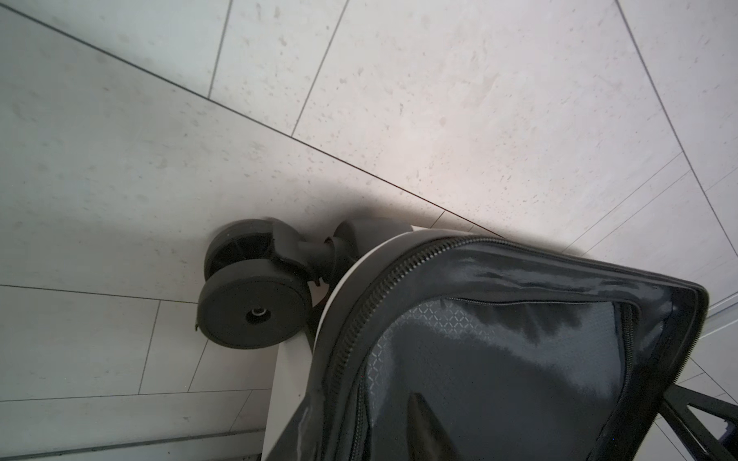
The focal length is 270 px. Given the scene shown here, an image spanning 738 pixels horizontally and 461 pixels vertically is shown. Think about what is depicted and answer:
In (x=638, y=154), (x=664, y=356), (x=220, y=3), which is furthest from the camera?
(x=664, y=356)

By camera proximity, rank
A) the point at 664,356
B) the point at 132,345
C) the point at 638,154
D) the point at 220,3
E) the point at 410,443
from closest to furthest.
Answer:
the point at 410,443
the point at 220,3
the point at 132,345
the point at 638,154
the point at 664,356

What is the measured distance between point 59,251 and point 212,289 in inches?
3.36

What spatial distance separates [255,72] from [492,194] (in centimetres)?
17.7

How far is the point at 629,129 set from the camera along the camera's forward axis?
216 mm

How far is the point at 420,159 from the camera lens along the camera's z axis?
174 millimetres

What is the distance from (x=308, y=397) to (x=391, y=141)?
0.127 metres

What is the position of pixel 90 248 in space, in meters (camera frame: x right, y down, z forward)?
(-0.144, 0.009, 0.140)

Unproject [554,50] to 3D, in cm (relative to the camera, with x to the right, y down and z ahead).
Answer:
(10.4, -9.4, 15.8)

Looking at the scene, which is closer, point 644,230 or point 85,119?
point 85,119

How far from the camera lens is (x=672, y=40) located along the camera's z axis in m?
0.178

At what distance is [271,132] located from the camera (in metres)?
0.137

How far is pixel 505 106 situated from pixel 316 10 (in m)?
0.119

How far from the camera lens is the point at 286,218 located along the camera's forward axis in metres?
0.166

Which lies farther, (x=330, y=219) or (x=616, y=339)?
(x=616, y=339)

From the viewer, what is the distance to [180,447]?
27.6 centimetres

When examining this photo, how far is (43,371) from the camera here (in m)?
0.176

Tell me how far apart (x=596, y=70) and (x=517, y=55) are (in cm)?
6.5

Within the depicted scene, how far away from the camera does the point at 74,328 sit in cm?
16.4

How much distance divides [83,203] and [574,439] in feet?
1.390

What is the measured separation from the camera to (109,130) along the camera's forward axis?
0.116m

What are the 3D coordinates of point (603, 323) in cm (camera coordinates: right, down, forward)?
(23.3, 8.6, 27.0)
